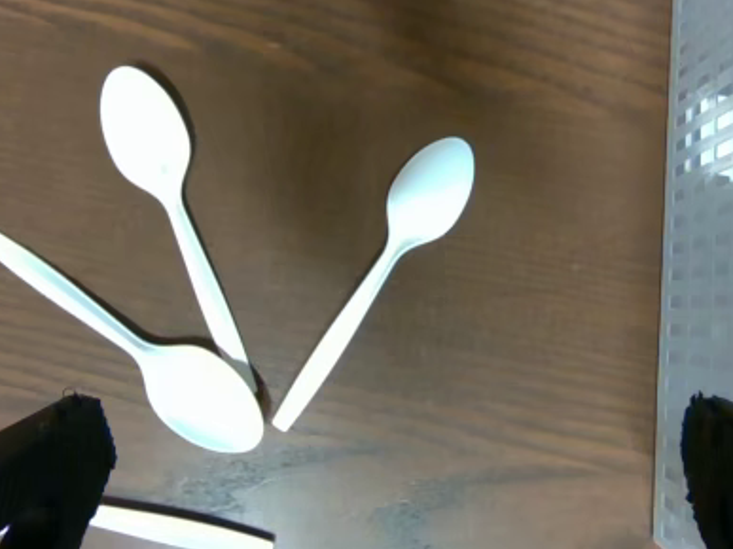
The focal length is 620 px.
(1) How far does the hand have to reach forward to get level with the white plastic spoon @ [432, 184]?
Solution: 21.8 cm.
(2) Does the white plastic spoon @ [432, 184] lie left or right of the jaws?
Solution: Right.
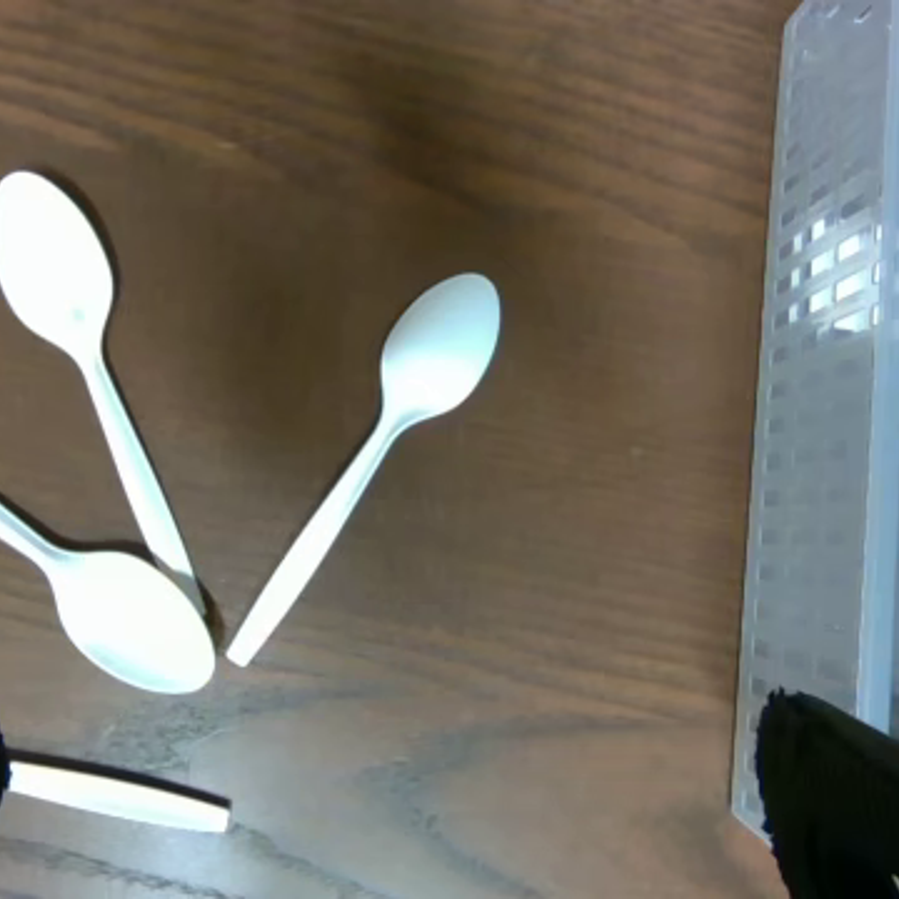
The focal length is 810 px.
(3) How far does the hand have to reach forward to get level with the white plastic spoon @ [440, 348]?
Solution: 21.8 cm.
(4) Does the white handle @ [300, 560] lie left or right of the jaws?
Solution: Left.
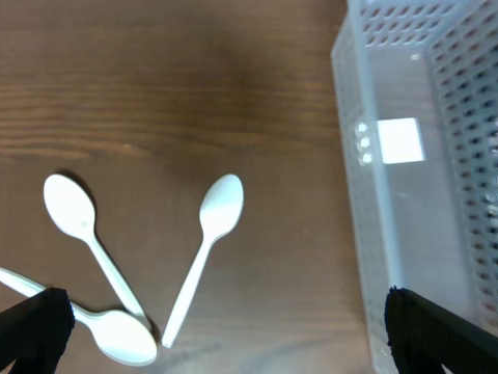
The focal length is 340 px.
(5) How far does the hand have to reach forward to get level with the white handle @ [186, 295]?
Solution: 16.7 cm.
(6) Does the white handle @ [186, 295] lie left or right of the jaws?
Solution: Left.
